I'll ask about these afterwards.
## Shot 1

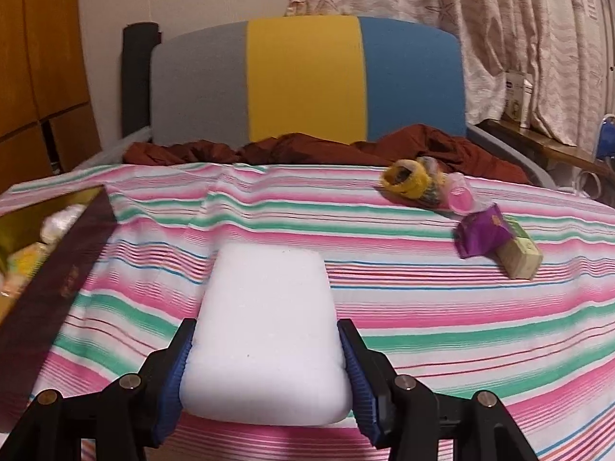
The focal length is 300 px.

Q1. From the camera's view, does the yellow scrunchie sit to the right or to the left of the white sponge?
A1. right

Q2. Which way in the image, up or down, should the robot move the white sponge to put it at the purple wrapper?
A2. up

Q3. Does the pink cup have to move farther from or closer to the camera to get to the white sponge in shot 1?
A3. closer

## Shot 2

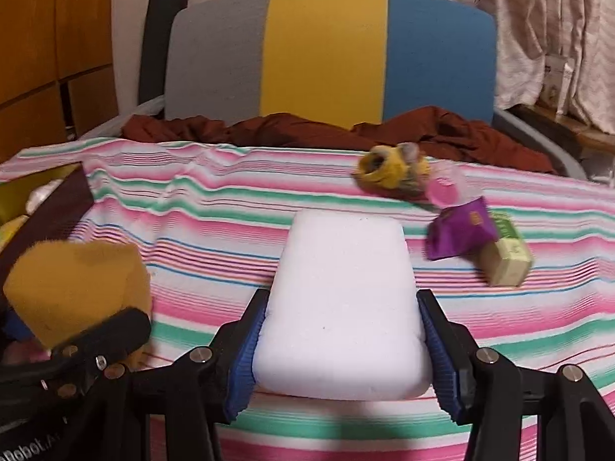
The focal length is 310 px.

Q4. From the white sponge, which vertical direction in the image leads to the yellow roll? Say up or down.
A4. up

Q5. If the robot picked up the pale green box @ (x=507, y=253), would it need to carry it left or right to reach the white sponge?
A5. left

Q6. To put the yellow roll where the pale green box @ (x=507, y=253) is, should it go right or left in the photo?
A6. right

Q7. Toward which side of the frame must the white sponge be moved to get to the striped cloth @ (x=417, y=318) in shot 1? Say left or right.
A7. right

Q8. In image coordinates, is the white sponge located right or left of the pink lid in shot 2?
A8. left

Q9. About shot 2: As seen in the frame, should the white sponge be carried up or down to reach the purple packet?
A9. up

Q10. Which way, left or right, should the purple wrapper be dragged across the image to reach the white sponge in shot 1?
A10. left

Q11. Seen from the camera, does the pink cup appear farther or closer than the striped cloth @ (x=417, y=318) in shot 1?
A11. farther

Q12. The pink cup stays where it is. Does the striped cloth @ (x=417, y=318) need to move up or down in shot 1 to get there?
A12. up

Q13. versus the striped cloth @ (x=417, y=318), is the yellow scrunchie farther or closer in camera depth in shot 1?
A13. farther

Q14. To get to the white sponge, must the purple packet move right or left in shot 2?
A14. left

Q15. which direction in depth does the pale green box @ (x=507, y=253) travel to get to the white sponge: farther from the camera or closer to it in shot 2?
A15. closer

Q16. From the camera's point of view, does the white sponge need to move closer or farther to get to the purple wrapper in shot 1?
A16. farther

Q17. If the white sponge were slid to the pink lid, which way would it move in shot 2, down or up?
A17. up

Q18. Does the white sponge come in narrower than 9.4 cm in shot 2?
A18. yep

